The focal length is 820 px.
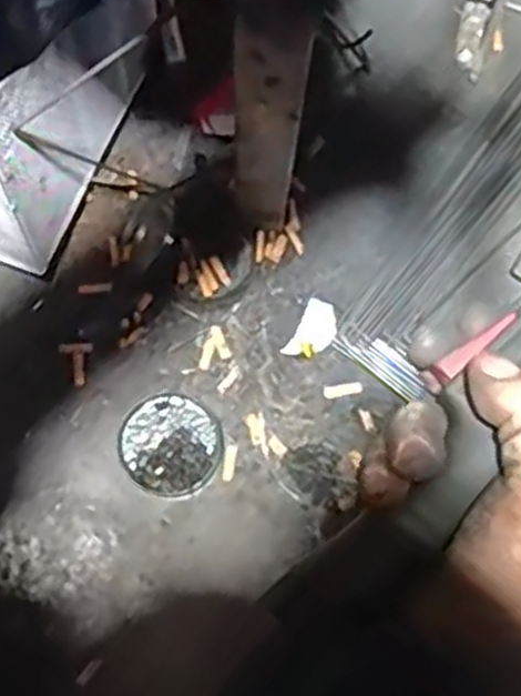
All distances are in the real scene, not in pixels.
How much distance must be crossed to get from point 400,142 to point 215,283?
0.834ft

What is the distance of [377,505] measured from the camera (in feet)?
0.913

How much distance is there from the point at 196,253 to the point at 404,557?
22.86 inches

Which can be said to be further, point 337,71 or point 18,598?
point 337,71

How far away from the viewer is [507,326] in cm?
30.1

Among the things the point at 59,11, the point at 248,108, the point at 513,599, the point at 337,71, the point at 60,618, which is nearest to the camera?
the point at 59,11

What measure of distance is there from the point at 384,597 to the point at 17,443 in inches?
23.43

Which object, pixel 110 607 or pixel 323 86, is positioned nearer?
pixel 110 607

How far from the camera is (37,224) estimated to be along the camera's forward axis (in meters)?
0.732

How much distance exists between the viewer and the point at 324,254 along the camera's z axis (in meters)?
0.848

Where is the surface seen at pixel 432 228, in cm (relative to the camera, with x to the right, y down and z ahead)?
(17.9, -12.5, 86.3)

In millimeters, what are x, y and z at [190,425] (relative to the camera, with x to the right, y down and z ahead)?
(-66, 72, 771)

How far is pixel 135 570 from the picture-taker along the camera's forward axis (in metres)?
0.778

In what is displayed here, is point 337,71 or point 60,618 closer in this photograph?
point 60,618

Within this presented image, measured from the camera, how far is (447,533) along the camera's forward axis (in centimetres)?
27.5

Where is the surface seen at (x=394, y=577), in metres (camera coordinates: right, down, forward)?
(0.044, 0.075, 0.276)

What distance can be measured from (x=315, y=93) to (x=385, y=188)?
0.407 feet

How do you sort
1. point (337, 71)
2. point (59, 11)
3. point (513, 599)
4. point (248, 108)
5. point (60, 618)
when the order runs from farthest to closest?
1. point (337, 71)
2. point (60, 618)
3. point (248, 108)
4. point (513, 599)
5. point (59, 11)

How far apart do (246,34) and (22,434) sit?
0.463 meters

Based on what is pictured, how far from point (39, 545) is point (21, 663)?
4.07 inches

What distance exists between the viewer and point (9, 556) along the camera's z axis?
2.546 feet

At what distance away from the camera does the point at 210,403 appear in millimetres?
805

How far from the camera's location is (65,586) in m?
0.771
